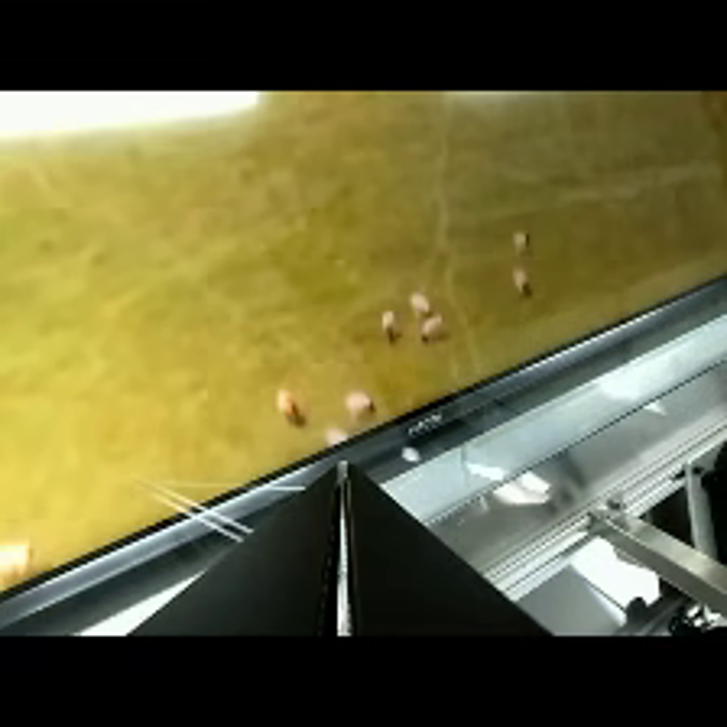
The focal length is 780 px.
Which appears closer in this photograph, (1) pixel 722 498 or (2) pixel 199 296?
(2) pixel 199 296

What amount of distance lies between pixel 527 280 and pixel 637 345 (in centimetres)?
13.9

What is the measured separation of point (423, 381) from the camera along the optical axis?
1.678 feet

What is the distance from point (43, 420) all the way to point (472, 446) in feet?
0.908

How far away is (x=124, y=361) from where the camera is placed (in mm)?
396

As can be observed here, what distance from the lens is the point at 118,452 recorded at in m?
0.397

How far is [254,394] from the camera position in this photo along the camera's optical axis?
440 millimetres

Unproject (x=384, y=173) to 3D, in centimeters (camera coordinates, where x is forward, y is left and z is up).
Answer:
(47.8, -2.8, 12.4)

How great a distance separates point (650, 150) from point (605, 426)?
0.747 feet

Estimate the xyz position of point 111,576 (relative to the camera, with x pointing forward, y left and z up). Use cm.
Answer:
(40.0, 11.6, -10.3)

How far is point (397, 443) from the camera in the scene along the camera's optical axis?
0.499 m

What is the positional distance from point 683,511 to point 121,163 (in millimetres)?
522

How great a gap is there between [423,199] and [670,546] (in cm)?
28.4

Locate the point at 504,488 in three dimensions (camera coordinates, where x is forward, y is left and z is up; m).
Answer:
(0.548, -0.117, -0.079)

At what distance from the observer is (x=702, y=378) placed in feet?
2.257

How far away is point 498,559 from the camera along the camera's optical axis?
543 millimetres

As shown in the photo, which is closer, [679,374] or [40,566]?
[40,566]

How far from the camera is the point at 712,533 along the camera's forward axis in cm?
66.3

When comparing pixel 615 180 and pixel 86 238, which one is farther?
pixel 615 180

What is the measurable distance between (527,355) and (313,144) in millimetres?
227

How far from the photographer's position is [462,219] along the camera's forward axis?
0.518 metres
